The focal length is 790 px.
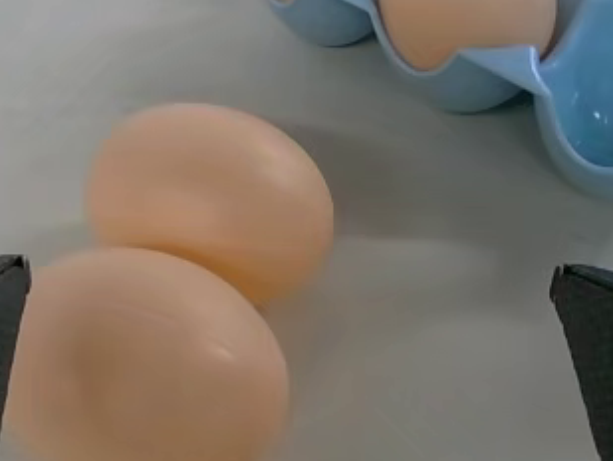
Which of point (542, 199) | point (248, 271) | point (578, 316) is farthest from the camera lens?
point (542, 199)

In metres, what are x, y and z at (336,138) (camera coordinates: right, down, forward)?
(0.007, -0.024, 0.205)

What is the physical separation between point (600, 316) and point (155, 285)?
64 mm

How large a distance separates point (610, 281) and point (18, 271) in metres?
0.072

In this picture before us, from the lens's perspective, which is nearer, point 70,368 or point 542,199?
point 70,368

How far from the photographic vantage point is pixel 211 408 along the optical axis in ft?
0.373

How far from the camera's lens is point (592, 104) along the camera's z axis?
18.7 centimetres

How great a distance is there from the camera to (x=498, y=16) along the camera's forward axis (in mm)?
175

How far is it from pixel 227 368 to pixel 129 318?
0.016 metres

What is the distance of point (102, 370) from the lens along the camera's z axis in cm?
11.2

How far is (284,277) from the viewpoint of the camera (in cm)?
14.5

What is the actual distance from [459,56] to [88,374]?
0.109 m

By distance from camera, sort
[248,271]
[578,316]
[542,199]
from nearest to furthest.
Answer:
1. [578,316]
2. [248,271]
3. [542,199]

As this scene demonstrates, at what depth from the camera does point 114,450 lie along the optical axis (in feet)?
0.365

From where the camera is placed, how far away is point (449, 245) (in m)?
0.180

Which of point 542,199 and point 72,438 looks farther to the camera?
point 542,199

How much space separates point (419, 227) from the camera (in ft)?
0.602

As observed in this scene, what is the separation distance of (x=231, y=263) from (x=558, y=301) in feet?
0.185

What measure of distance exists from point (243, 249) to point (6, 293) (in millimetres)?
53

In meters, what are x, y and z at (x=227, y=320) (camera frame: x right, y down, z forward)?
(-0.013, 0.014, 0.122)

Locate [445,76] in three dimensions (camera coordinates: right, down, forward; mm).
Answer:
(31, -35, 183)

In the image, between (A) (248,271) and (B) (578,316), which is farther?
(A) (248,271)

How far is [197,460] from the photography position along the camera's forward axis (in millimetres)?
114
